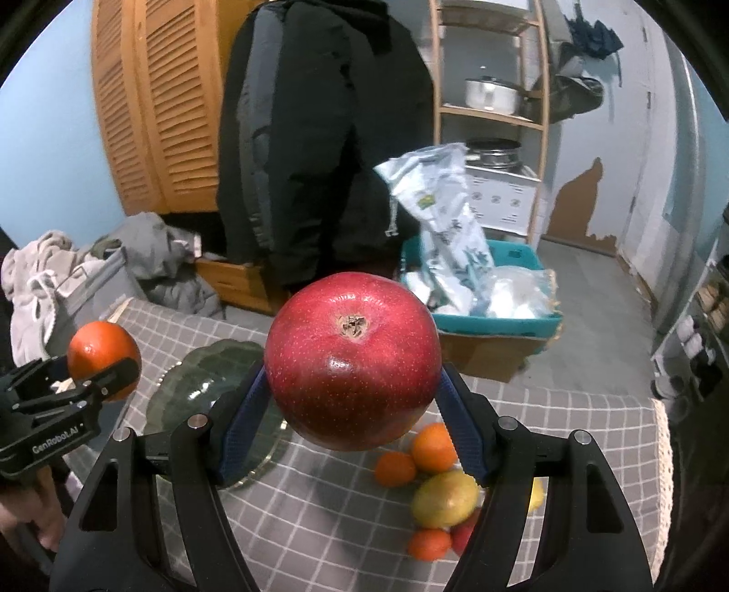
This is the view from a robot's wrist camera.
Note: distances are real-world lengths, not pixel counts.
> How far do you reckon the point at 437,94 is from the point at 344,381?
That's roughly 72.9 centimeters.
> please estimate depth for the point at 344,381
I'd estimate 8.0 centimeters.
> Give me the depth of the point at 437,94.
54.3 centimeters from the camera.
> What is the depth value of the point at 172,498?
Estimated at 24.8 centimeters.
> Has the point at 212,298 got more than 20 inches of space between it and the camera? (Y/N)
Y
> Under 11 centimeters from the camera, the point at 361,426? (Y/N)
Y
